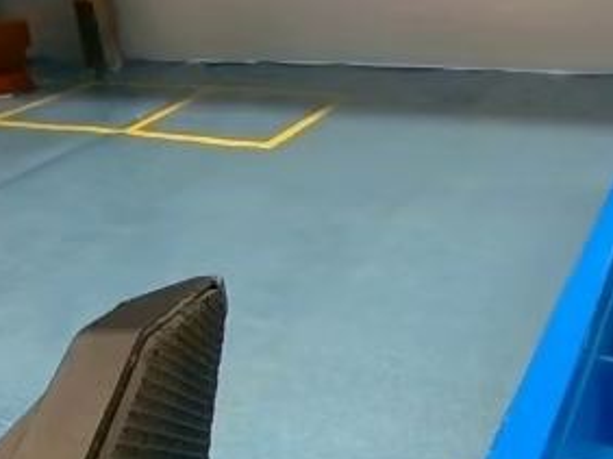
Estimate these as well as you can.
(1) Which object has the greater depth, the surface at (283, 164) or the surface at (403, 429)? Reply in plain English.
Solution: Of the two, the surface at (283, 164) and the surface at (403, 429), the farther is the surface at (283, 164).
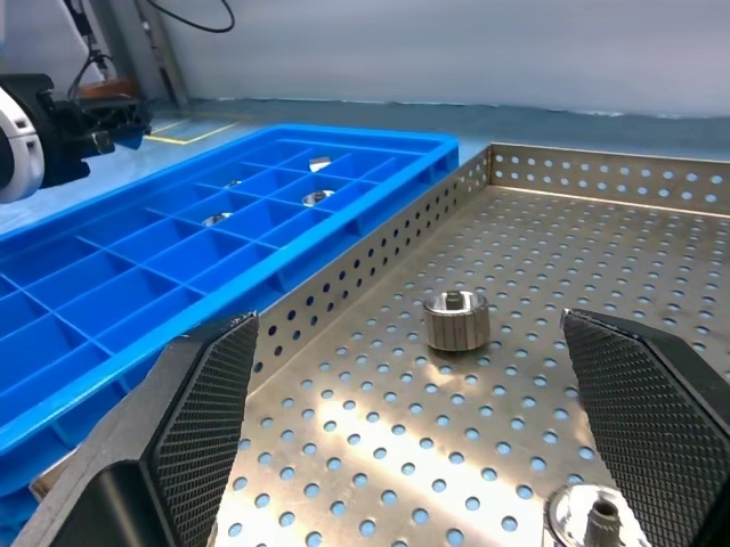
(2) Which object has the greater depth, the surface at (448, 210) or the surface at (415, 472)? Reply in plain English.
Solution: Of the two, the surface at (448, 210) and the surface at (415, 472), the farther is the surface at (448, 210).
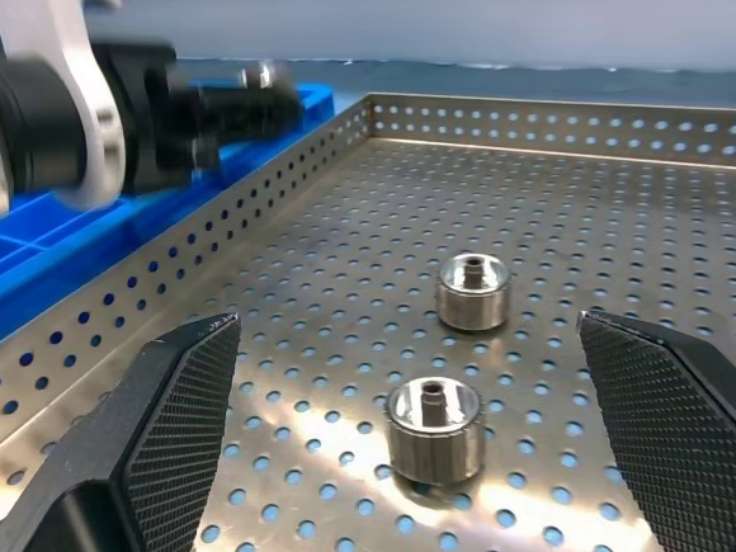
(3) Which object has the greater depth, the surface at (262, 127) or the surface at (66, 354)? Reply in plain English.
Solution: Of the two, the surface at (262, 127) and the surface at (66, 354), the farther is the surface at (262, 127).
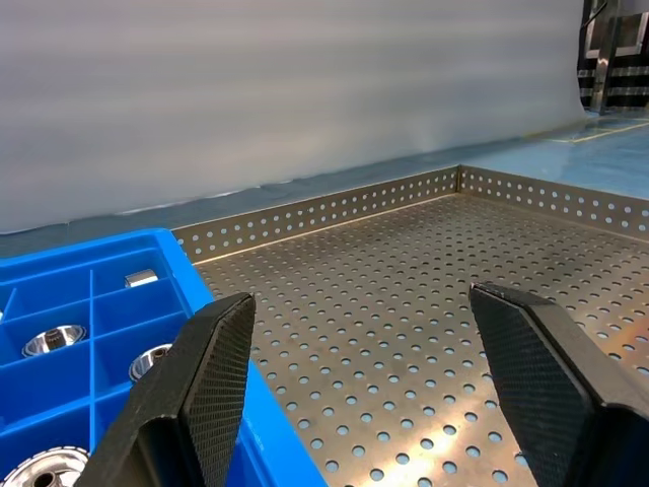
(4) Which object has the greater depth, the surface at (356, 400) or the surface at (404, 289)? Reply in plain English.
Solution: Of the two, the surface at (356, 400) and the surface at (404, 289), the farther is the surface at (404, 289).
